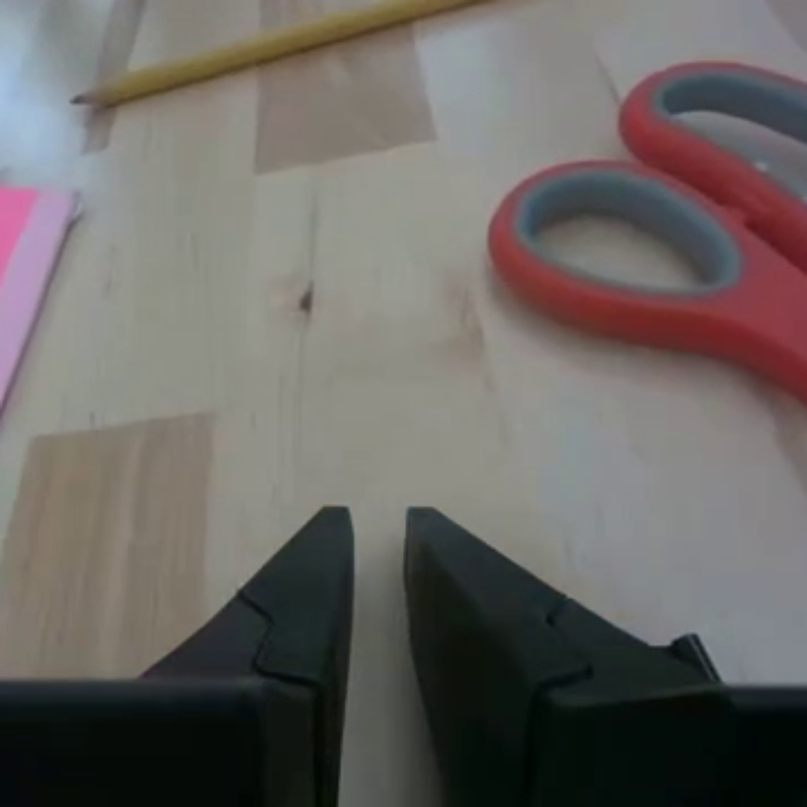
By how much, and which way, is the scissors at (803,267) off to the side of the gripper (cm)? No need to be exact.
The sideways correction needed to align the end effector with the scissors at (803,267) is 7 cm right.
Is the scissors at (803,267) higher or lower than the gripper's aim point in the wrist camera, and by what distance (cm)? No need to be exact.
To line the gripper up with the scissors at (803,267) in its own frame, it must move 3 cm up.
If the gripper moves 1.4 cm in the direction it points, is it still short of the scissors at (803,267), or not? Write 1 for yes and 0 for no.
1
